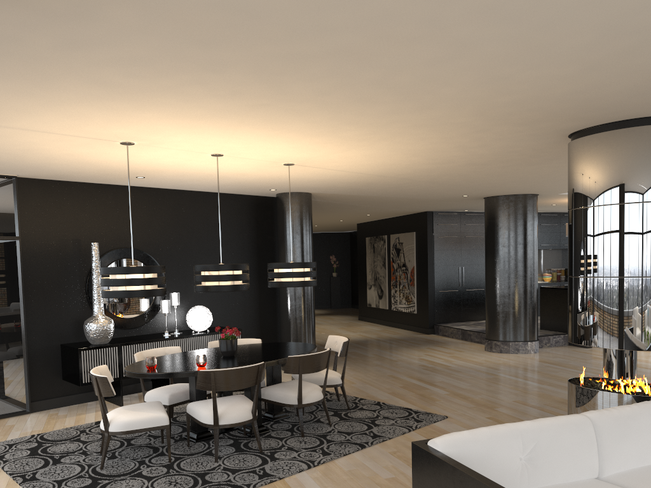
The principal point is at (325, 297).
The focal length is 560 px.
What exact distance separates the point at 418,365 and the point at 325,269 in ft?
37.8

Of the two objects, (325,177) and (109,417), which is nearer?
(109,417)

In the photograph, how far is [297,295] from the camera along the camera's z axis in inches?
336

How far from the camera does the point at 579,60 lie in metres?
3.07

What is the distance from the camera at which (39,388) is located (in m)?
6.64

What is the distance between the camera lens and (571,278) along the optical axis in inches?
195

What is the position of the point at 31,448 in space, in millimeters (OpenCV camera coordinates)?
(-2717, 1398, 5187)

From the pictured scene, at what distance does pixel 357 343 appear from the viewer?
1145 cm

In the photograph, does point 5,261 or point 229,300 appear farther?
point 229,300

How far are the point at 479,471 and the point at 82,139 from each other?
3.99 metres

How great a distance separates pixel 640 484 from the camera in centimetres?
287

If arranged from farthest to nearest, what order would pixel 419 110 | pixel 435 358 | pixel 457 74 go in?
pixel 435 358 > pixel 419 110 > pixel 457 74

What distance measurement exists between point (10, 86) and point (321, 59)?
183cm

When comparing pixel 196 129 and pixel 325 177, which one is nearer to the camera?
pixel 196 129

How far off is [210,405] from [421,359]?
514cm

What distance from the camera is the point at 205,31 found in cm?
256

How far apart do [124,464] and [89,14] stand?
141 inches

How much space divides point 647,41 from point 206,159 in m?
3.98

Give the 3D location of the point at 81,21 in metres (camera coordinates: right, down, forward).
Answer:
(-1.05, -1.19, 2.42)

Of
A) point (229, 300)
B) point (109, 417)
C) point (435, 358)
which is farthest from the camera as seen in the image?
point (435, 358)

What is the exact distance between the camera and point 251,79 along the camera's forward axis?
3238 mm

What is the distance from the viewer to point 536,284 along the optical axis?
9699 mm

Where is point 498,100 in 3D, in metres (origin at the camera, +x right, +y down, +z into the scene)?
(1.17, -1.34, 3.82)
